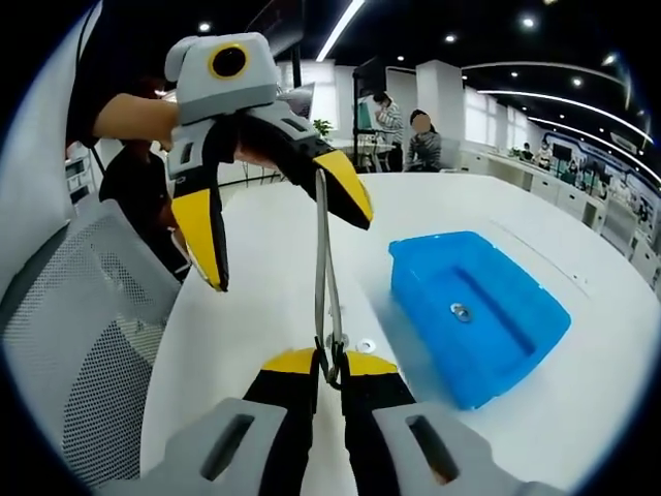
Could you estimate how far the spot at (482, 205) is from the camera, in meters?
0.464 meters

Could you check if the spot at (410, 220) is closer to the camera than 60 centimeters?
yes

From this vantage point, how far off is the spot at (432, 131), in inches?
68.2 inches

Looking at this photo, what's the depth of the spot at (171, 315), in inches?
7.6 inches

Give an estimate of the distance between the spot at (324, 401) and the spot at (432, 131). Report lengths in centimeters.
227.6 centimeters

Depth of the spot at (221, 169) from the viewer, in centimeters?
374.6 centimeters

